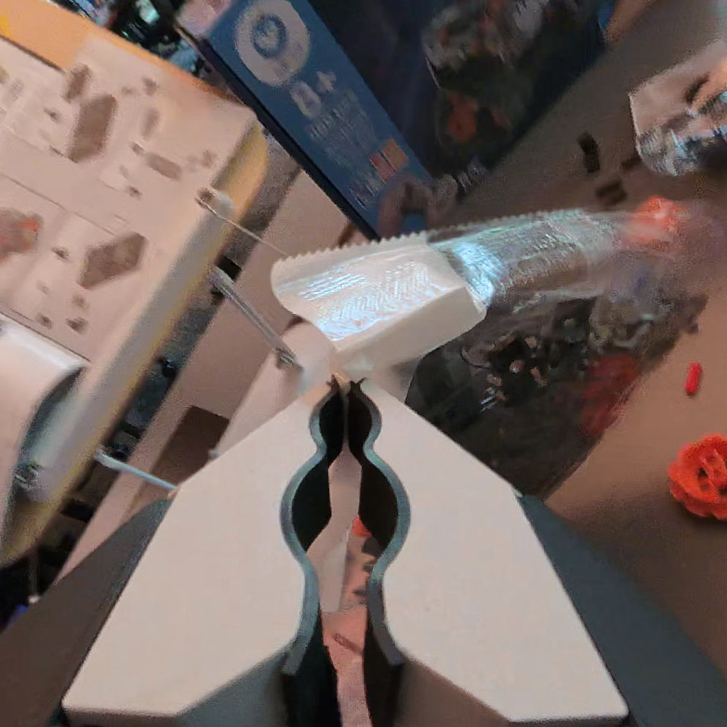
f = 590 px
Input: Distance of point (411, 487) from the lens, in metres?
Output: 0.095m
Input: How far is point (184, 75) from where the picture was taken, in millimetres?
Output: 408mm
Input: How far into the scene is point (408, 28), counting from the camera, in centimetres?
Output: 42.4cm
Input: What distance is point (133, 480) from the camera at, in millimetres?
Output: 620mm
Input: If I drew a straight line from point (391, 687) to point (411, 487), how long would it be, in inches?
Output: 1.4in
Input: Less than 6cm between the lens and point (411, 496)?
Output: No
